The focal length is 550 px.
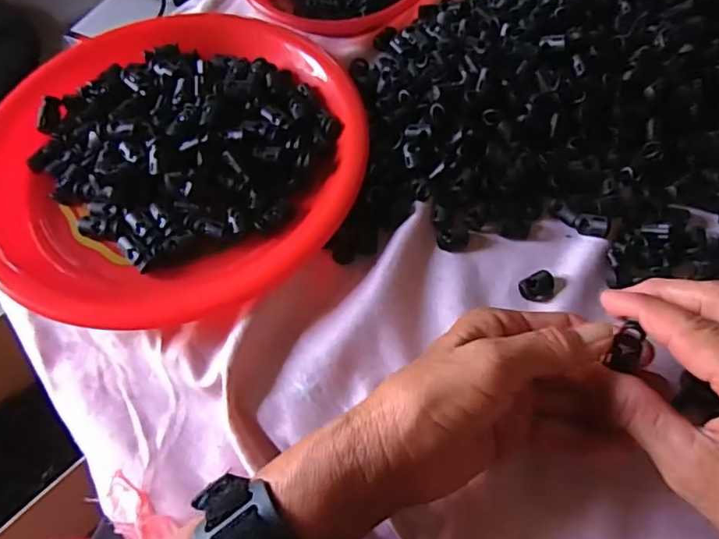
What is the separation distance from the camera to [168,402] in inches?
13.43

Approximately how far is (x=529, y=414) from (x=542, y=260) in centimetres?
10.8

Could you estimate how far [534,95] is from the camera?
366mm

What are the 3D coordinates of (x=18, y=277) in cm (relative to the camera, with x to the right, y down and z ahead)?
(-20.2, 0.4, 33.7)

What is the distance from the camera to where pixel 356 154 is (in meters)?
0.37

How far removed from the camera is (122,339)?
0.35 meters

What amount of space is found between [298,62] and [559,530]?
0.35 meters

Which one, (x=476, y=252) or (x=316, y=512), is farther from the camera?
(x=476, y=252)

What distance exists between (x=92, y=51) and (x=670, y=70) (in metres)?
0.42

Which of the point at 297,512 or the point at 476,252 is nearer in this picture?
the point at 297,512

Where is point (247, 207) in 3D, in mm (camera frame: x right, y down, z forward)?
(-73, -41, 361)

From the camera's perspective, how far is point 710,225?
34.2 centimetres

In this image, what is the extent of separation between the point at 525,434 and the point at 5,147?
1.245 feet

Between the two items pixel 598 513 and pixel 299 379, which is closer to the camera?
pixel 598 513

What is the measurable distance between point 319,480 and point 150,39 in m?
0.36

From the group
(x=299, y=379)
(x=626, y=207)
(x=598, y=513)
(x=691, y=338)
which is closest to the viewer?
(x=691, y=338)

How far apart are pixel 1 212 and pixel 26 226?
0.058 feet

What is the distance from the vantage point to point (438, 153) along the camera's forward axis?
0.37 meters

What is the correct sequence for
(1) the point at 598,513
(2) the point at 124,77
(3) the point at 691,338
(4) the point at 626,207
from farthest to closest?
(2) the point at 124,77 > (4) the point at 626,207 > (1) the point at 598,513 > (3) the point at 691,338

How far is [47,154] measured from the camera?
1.285ft

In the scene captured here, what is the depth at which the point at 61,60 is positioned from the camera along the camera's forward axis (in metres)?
0.41

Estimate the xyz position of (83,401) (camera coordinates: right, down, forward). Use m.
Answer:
(-0.166, 0.079, 0.345)

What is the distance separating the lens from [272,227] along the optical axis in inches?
14.12
